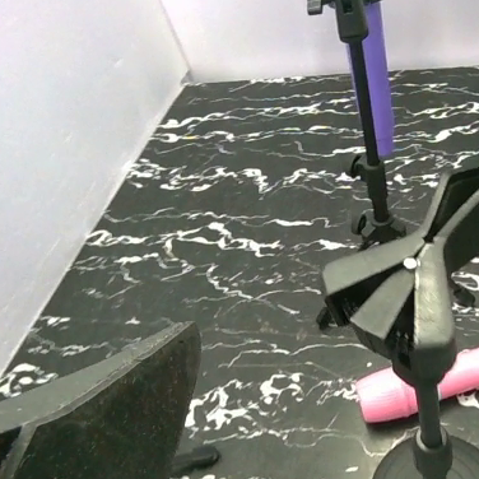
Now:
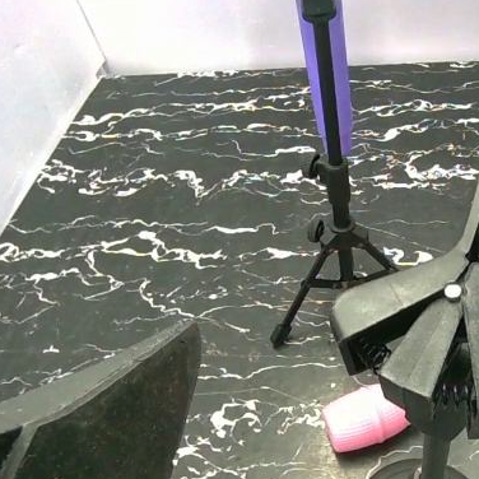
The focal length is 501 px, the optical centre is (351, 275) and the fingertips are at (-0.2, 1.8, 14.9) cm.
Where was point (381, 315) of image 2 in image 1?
[355, 278]
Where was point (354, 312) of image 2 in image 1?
[336, 275]
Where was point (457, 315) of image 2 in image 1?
[412, 281]
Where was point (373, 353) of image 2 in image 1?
[353, 309]
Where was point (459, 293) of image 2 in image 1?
[414, 265]
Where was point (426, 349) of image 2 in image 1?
[386, 304]
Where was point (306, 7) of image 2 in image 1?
[341, 30]
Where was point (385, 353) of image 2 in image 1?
[359, 308]
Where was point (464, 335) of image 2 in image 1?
[414, 295]
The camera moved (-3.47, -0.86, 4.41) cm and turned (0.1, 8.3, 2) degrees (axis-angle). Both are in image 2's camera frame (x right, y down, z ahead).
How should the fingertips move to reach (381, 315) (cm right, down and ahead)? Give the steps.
Match in image 1: (355, 278)
Lens distortion: small
Corrected for the turn = (355, 278) rotated by (-0.1, -8.3, -2) degrees = (282, 280)
Parallax in x = 282 − 381 = -99 px
Pixels from centre = 282 − 351 = -69 px
Depth = (focal length × move right − pixels from centre × move ahead) ÷ parallax = (501 × (-3.47) − (-69) × 4.41) ÷ (-99) = (-1738.47 − (-304.29)) ÷ (-99) = -1434.18 ÷ (-99) = 14.5 cm
Right of the camera = (x − centre x) × depth ÷ focal length = (381 − 351) × 14.5 ÷ 501 = 0.9 cm
Down from the camera = (y − centre y) × depth ÷ focal length = (315 − 275) × 14.5 ÷ 501 = 1.2 cm
Offset = (right, down, depth) − fingertips = (0.9, 1.2, 14.5) − (-0.2, 1.8, 14.9) = (1.1, -0.6, -0.4) cm
If I closed now, would that point be between the fingertips? yes
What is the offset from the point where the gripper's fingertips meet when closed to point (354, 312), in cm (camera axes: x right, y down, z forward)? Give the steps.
Match in image 1: (336, 275)
Lens distortion: small
Corrected for the turn = (336, 275) rotated by (-0.1, -8.3, -2) degrees = (263, 278)
Parallax in x = 263 − 354 = -91 px
Pixels from centre = 263 − 351 = -88 px
Depth = (focal length × move right − pixels from centre × move ahead) ÷ parallax = (501 × (-3.47) − (-88) × 4.41) ÷ (-91) = (-1738.47 − (-388.08)) ÷ (-91) = -1350.39 ÷ (-91) = 14.8 cm
Right of the camera = (x − centre x) × depth ÷ focal length = (354 − 351) × 14.8 ÷ 501 = 0.1 cm
Down from the camera = (y − centre y) × depth ÷ focal length = (312 − 275) × 14.8 ÷ 501 = 1.1 cm
Offset = (right, down, depth) − fingertips = (0.1, 1.1, 14.8) − (-0.2, 1.8, 14.9) = (0.3, -0.7, -0.1) cm
If I closed now, would that point be between the fingertips? yes
